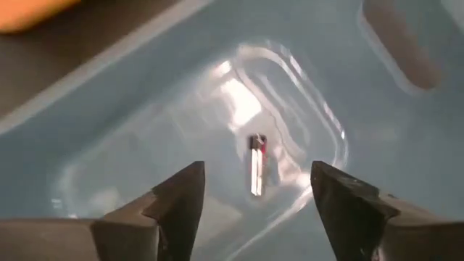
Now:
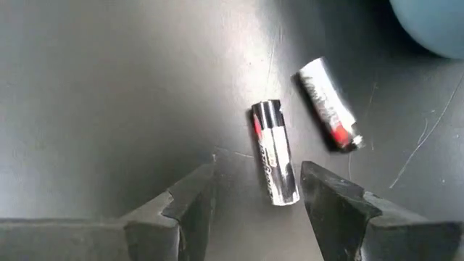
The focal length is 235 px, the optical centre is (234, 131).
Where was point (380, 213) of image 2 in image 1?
on the gripper
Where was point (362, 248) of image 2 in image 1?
on the gripper
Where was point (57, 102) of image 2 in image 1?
out of view
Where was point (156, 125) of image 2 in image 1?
out of view
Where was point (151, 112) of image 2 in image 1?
out of view
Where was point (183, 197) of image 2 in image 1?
on the gripper
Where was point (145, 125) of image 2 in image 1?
out of view
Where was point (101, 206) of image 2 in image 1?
out of view
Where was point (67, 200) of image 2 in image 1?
out of view
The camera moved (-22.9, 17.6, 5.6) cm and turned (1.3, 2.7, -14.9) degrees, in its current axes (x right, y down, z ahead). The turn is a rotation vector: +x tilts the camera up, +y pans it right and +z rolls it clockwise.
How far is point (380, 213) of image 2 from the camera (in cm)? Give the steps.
Same point in image 1: it moves with the camera, so can't triangulate
Estimated depth ≈ 6.1 cm
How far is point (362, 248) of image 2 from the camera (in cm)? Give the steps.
Same point in image 1: it moves with the camera, so can't triangulate
Estimated depth ≈ 6.3 cm
